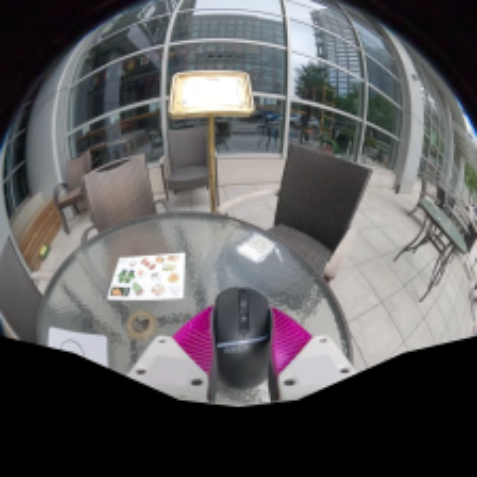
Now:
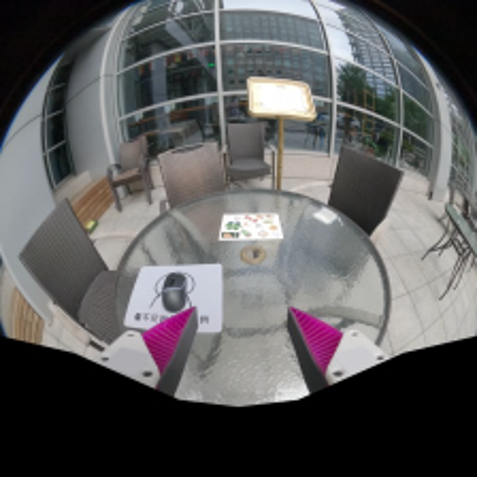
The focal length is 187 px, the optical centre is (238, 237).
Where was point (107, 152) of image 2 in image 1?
[55, 171]
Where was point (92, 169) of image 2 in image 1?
[44, 190]
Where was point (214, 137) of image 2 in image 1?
[161, 145]
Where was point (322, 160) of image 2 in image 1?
[274, 163]
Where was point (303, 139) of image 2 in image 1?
[256, 142]
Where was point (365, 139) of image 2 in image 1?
[322, 137]
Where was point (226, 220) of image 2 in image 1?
[120, 267]
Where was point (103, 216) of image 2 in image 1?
[54, 240]
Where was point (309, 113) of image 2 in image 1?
[246, 107]
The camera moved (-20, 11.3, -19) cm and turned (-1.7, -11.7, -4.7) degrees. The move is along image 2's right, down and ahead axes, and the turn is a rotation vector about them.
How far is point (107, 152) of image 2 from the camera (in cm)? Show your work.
In image 1: (55, 171)
Lens distortion: too large to triangulate
Depth ~ 218.8 cm
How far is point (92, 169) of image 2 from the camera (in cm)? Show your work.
In image 1: (44, 190)
Lens distortion: too large to triangulate
Depth ~ 232.8 cm
